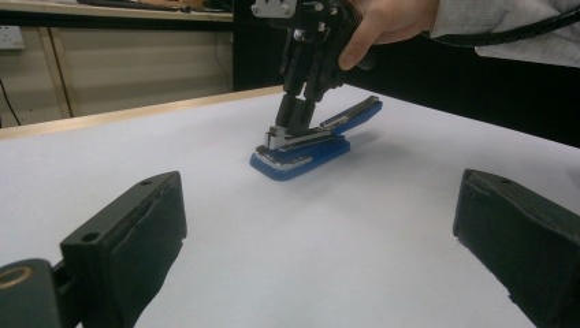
Of the two, point <34, 222> and point <320, 92>, which one is farther back?
A) point <34, 222>
B) point <320, 92>
Answer:
B)
How much greater is the camera distance to the blue stapler at <301, 156> than to point <328, 15>?
A) 7 cm
B) 5 cm
Answer:
B)
In this picture, how far from the camera is point <48, 34>?
A) 204 cm
B) 121 cm
Answer:
B)
